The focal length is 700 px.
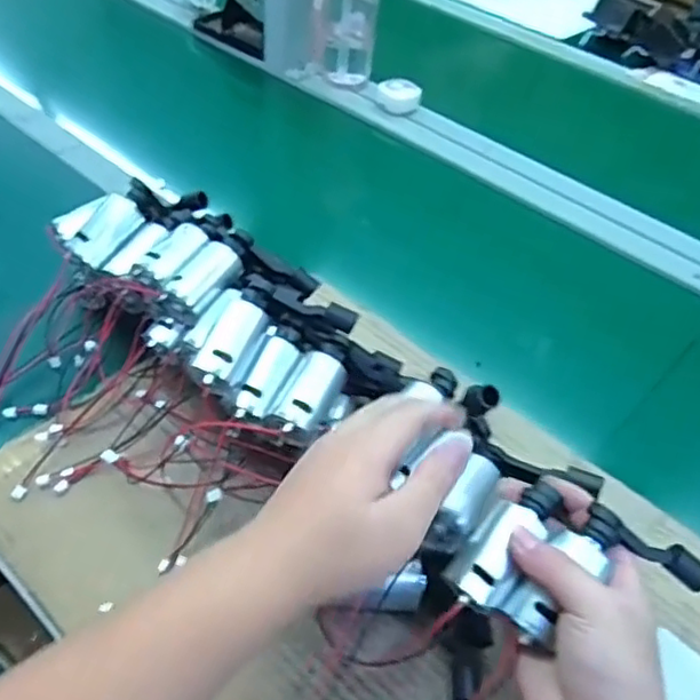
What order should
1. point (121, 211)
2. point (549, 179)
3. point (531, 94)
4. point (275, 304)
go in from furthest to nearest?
point (531, 94) → point (549, 179) → point (121, 211) → point (275, 304)

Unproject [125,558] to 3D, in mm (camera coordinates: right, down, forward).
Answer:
(-162, 151, 507)

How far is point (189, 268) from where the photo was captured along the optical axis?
52.6 cm

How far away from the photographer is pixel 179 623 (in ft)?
1.086

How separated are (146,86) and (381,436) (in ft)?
5.732

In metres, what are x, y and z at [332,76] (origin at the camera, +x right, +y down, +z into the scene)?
(-0.025, -0.386, 0.989)

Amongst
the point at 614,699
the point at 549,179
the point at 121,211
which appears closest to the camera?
the point at 614,699

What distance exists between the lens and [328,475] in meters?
0.347

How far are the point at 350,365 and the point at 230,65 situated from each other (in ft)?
2.499

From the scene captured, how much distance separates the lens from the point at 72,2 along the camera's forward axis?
174.8 centimetres

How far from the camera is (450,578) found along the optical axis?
0.392 m

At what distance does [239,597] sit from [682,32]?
3.806 feet

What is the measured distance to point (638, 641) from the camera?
0.346 metres

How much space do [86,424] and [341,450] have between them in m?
0.277

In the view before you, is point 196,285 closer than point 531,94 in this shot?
Yes

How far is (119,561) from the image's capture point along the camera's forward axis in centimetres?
50.5

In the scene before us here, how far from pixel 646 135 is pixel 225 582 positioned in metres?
1.385

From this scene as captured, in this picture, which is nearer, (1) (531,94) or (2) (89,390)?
(2) (89,390)

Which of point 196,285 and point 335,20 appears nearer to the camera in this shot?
point 196,285

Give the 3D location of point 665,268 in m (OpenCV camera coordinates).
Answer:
(0.336, -0.087, 0.749)

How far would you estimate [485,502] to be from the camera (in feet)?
1.390

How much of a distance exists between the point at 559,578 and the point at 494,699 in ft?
0.380

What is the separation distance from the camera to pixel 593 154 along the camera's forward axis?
1.522m
